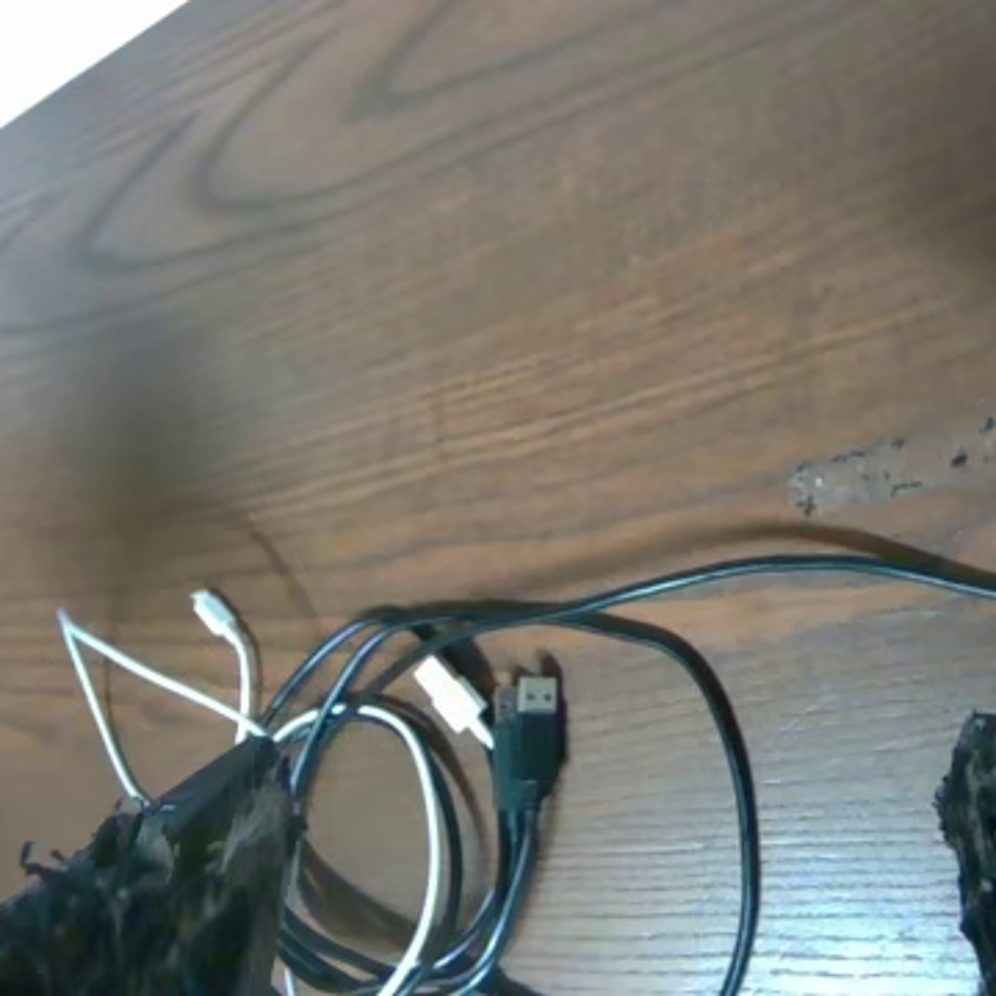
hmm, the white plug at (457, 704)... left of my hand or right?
left

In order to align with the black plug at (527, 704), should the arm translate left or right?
left

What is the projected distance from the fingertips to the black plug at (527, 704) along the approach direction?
171 millimeters

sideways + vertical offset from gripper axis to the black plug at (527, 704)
left by 24 millimeters, down by 117 millimeters

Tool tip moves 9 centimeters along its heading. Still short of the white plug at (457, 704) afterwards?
yes

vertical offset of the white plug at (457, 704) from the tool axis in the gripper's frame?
down by 126 millimeters

